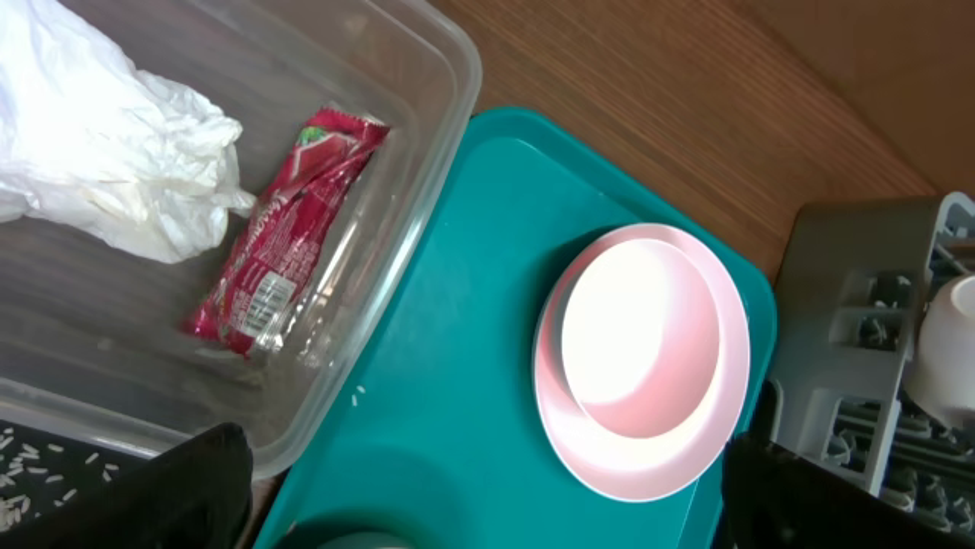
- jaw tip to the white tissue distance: 20.9 cm
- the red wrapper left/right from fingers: left by 10.2 cm
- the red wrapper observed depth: 24.4 cm
